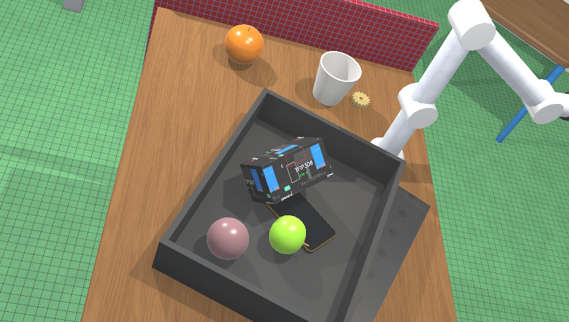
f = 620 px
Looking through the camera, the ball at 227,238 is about ninety-five centimetres away.
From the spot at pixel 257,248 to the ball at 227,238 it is nine centimetres.
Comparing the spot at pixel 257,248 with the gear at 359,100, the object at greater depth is the gear at 359,100.
